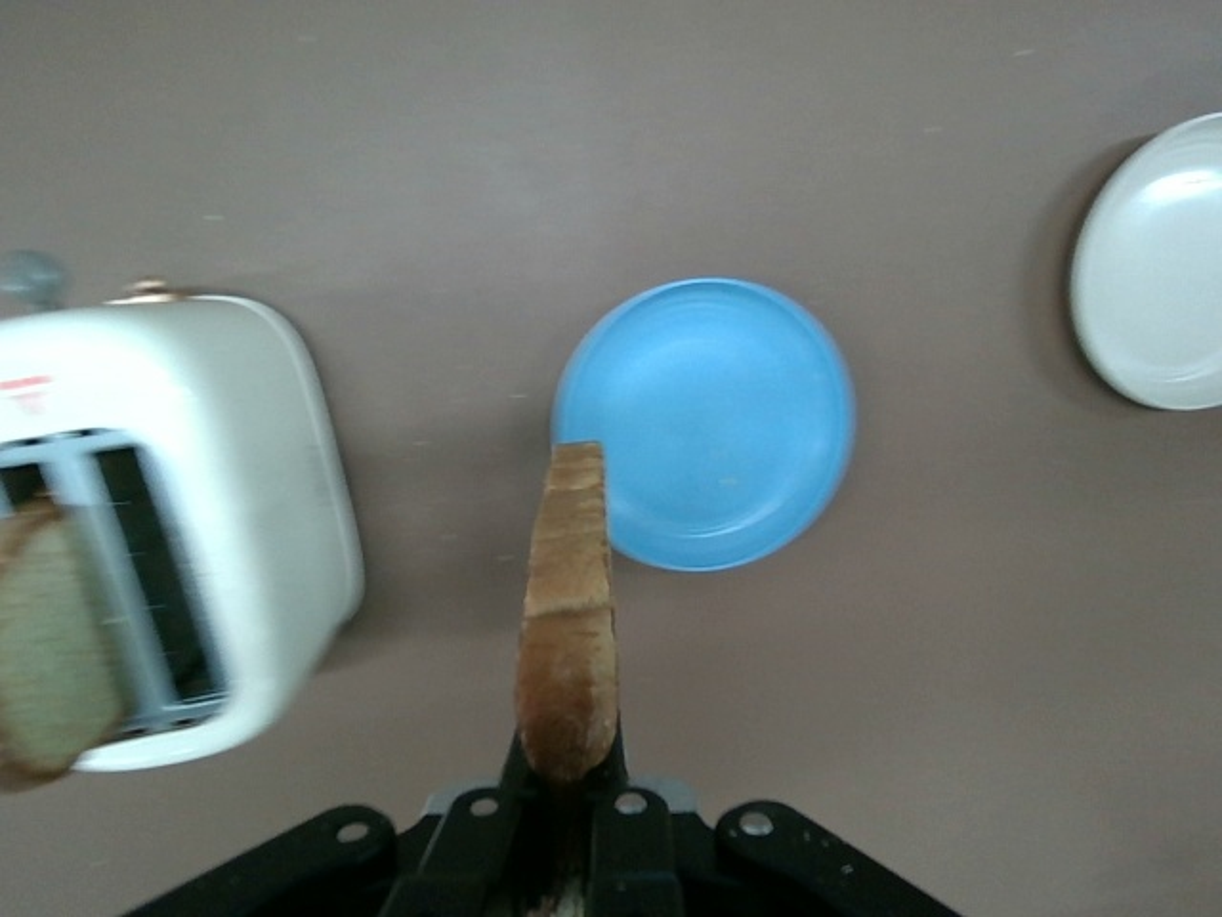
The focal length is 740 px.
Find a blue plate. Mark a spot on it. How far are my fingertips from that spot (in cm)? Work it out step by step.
Where the fingertips would meet: at (570, 746), depth ≈ 16.4 cm
Blue plate: at (711, 390), depth ≈ 50.4 cm
Ahead = object depth - fingertip depth = 50.4 - 16.4 = 34.0 cm
Right of the fingertips ≈ 7.4 cm
Down from the fingertips ≈ -11.4 cm
Distance = √(ahead² + right² + down²) = √(34.0² + 7.4² + (-11.4)²) = 36.6 cm
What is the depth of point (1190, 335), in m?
0.522
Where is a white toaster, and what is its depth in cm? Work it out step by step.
Pixel: (167, 419)
Edge pixels: (123, 301), (234, 744)
Apparent size = √((234 - 123)² + (744 - 301)²) = 457 px
True size ≈ 21.6 cm
Depth = focal length × true size / apparent size = 740 × 21.6 / 457 = 35.0 cm
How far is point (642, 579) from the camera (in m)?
0.536
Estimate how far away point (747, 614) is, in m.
0.551
